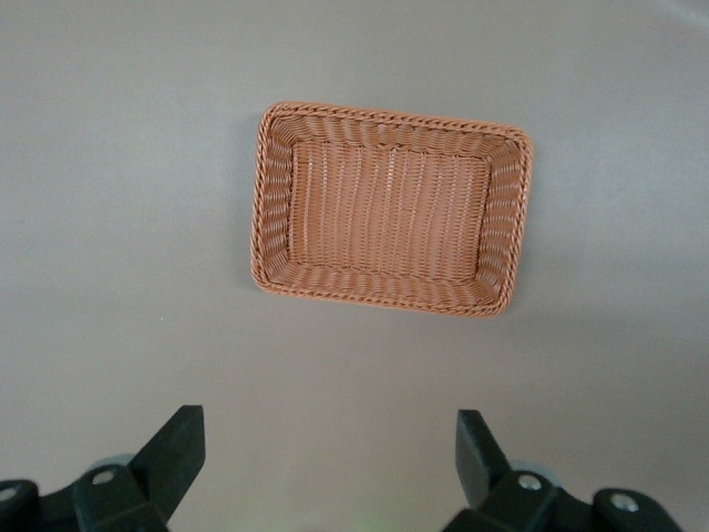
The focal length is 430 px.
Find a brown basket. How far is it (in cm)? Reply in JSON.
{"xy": [384, 207], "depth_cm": 60.7}
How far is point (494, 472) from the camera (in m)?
0.114
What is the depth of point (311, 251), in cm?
62.0
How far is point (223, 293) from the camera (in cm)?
63.3
